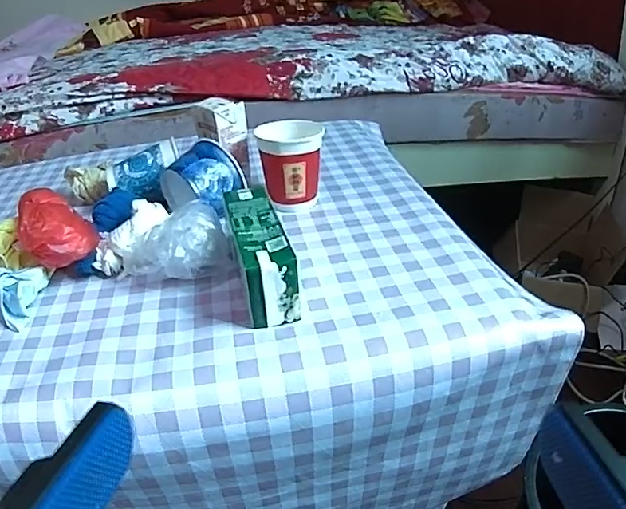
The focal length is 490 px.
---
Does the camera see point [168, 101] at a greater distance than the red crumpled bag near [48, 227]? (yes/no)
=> yes
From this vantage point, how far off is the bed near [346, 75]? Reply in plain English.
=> The distance between the lens and the bed near [346, 75] is 0.824 m.
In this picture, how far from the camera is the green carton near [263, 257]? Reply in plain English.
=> In camera coordinates, the green carton near [263, 257] has a depth of 0.334 m.
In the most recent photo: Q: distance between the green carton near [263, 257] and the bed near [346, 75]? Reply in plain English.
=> The green carton near [263, 257] and the bed near [346, 75] are 0.593 m apart.
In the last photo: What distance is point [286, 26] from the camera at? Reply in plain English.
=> The depth of point [286, 26] is 1.425 m.
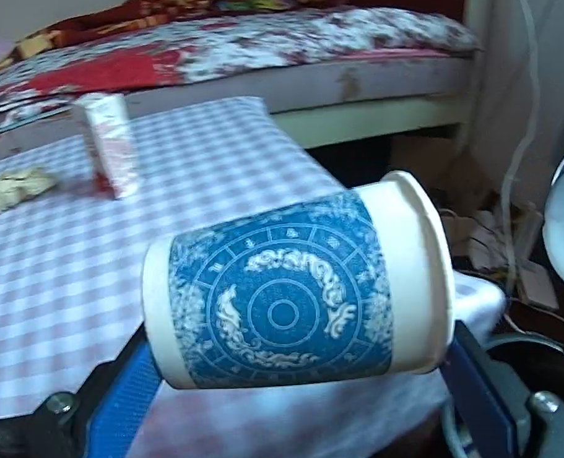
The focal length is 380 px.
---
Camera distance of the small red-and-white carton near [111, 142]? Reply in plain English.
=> The range from the camera to the small red-and-white carton near [111, 142] is 0.346 m.
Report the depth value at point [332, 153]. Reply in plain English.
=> From the lens, point [332, 153] is about 1.086 m away.
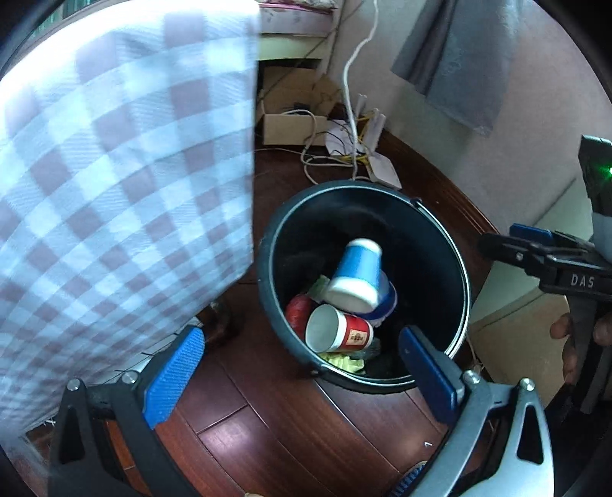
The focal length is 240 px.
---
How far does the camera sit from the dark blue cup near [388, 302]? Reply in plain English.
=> The distance from the camera to the dark blue cup near [388, 302] is 0.342 m.
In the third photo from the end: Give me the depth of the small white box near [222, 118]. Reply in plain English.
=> The distance between the lens and the small white box near [222, 118] is 0.480 m.
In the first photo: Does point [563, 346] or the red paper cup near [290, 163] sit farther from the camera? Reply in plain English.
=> Of point [563, 346] and the red paper cup near [290, 163], the camera is farther from the red paper cup near [290, 163].
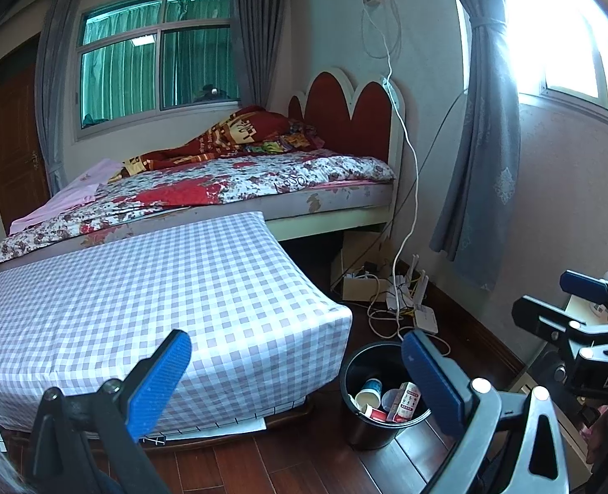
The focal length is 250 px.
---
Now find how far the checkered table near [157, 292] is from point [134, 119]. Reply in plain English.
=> Point [134, 119] and the checkered table near [157, 292] are 2.088 m apart.
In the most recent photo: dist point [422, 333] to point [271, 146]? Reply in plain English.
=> Going straight from point [422, 333] to point [271, 146] covers 1.628 m.
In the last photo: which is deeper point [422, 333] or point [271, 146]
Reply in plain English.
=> In terms of distance to the camera, between point [422, 333] and point [271, 146] the larger belongs to point [271, 146].
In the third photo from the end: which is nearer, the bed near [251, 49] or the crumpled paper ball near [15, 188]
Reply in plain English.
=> Of the bed near [251, 49] and the crumpled paper ball near [15, 188], the one in front from the camera's view is the crumpled paper ball.
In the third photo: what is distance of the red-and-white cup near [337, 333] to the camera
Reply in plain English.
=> The red-and-white cup near [337, 333] is at a depth of 0.287 m.
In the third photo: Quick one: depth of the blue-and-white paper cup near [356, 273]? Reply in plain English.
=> From where the picture was taken, the blue-and-white paper cup near [356, 273] is about 0.288 m away.
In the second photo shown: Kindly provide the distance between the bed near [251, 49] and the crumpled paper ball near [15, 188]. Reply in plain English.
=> The direct distance between the bed near [251, 49] and the crumpled paper ball near [15, 188] works out to 0.507 m.
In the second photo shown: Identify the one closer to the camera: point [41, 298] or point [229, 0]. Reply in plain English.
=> Looking at point [41, 298] and point [229, 0], what sits nearer the lens is point [41, 298].
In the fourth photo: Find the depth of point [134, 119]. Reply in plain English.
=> Looking through the camera, point [134, 119] is about 1.640 m away.
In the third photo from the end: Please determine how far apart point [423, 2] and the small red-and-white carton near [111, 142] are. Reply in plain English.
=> Measured in 3D, the distance from point [423, 2] to the small red-and-white carton near [111, 142] is 1.088 m.
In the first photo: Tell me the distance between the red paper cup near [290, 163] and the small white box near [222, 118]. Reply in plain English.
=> Straight-line distance, the red paper cup near [290, 163] to the small white box near [222, 118]: 0.086 m.
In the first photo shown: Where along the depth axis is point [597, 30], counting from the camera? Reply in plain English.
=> The image puts point [597, 30] at a depth of 0.991 m.
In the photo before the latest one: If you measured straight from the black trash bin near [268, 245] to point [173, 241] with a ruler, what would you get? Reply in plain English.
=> distance from the black trash bin near [268, 245] to point [173, 241] is roughly 0.107 m
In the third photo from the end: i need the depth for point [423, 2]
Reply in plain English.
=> Point [423, 2] is at a depth of 0.984 m.
